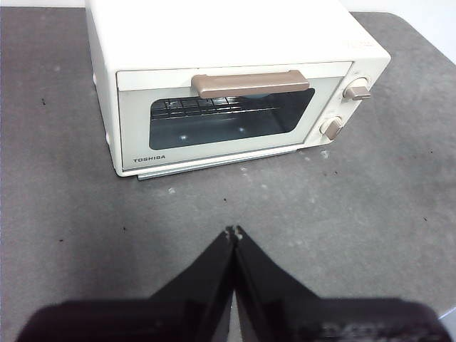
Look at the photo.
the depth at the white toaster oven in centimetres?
34.2 centimeters
